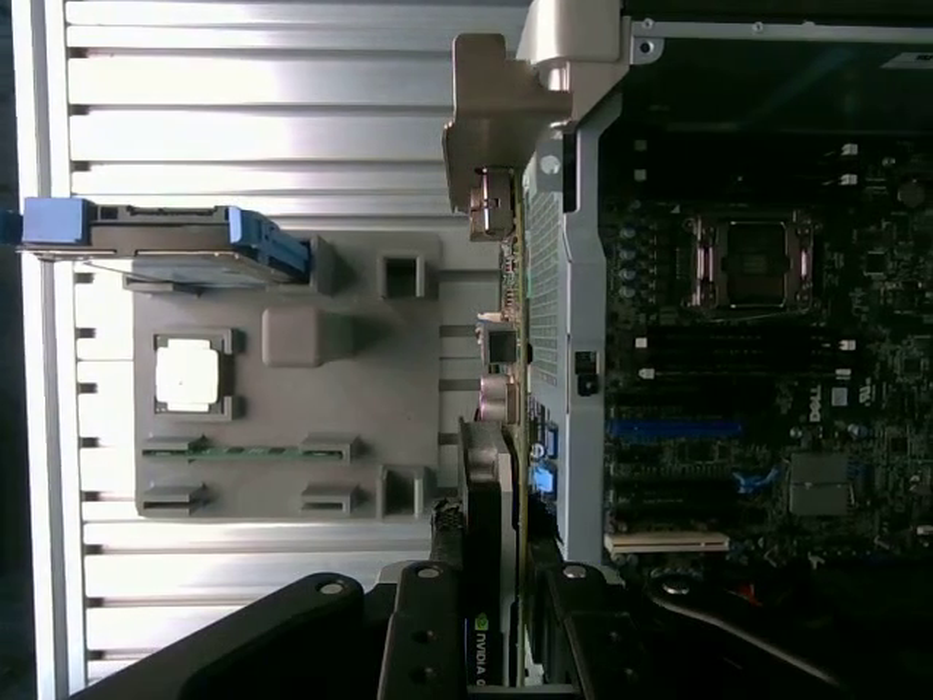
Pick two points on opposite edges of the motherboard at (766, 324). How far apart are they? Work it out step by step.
True span ≈ 31.0 cm
Edge pixels: (766, 136), (766, 568)
Apparent span = 568 - 136 = 432 px
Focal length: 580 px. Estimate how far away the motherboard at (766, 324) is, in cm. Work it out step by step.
Depth = focal length × true span / apparent span = 580 × 31.0 / 432 = 41.6 cm
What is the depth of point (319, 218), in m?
0.417
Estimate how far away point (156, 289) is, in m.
0.377
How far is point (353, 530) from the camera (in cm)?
42.5
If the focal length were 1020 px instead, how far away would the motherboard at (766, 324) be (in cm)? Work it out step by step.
Depth = focal length × true span / apparent span = 1020 × 31.0 / 432 = 73.2 cm
